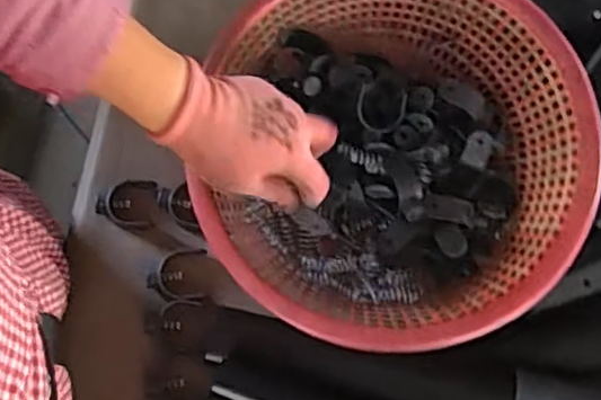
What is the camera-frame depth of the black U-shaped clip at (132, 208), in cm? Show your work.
Edge pixels: (96, 205), (158, 205)
Physical size across the line of sight ≈ 5.5 cm
Apparent size = 158 - 96 = 62 px
Focal length ≈ 680 px
Distance = focal length × physical size / apparent size = 680 × 5.5 / 62 = 60.3 cm
